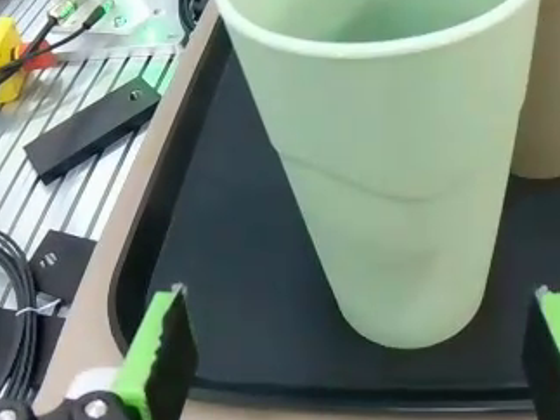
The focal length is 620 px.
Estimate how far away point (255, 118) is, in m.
0.365
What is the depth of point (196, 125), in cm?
36.5
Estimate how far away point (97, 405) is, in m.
0.093
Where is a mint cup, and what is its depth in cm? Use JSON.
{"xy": [380, 11], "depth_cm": 21.2}
